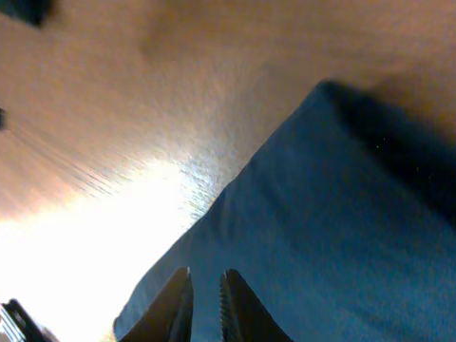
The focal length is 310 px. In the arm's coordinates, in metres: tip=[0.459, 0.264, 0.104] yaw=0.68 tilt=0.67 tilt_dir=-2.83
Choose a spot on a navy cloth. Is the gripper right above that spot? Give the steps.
Navy cloth: pixel (356, 222)
Going straight down, the gripper lands at: (315, 201)
Gap right in the picture ≈ 0.023 m
Gap up in the picture ≈ -0.008 m
Picture right, in the arm's axes = (cos(yaw), sin(yaw)) = (cos(0.68), sin(0.68)) = (0.778, 0.629)
Picture up, in the arm's axes = (-sin(yaw), cos(yaw)) = (-0.629, 0.778)
Move = gap right × picture right + gap up × picture up = 0.023 × (0.778, 0.629) + (-0.008) × (-0.629, 0.778) = (0.023, 0.008) m
New position = tip + move = (0.459, 0.264) + (0.023, 0.008) = (0.482, 0.272) m
Length of the move = √(0.023² + 0.008²) = 0.024 m
Lined up (within 0.02 m)? 0.024 ≥ 0.02, so no
